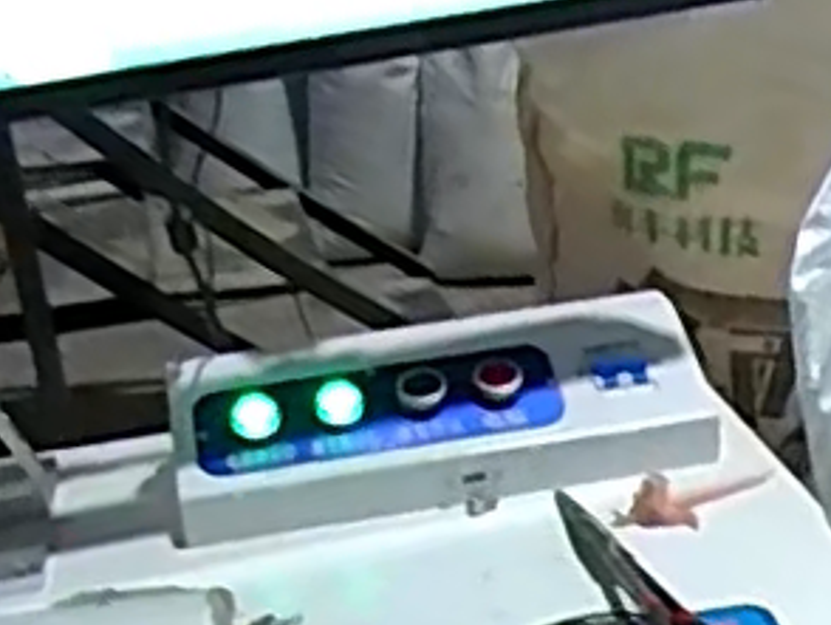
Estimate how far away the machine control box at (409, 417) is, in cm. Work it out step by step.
Edge pixels: (173, 469), (710, 386)
True span ≈ 31.1 cm
Span in the image = √((710 - 173)² + (469 - 386)²) = 543 px
Focal length ≈ 1580 px
Depth = focal length · true span / span in the image = 1580 · 31.1 / 543 = 90.5 cm
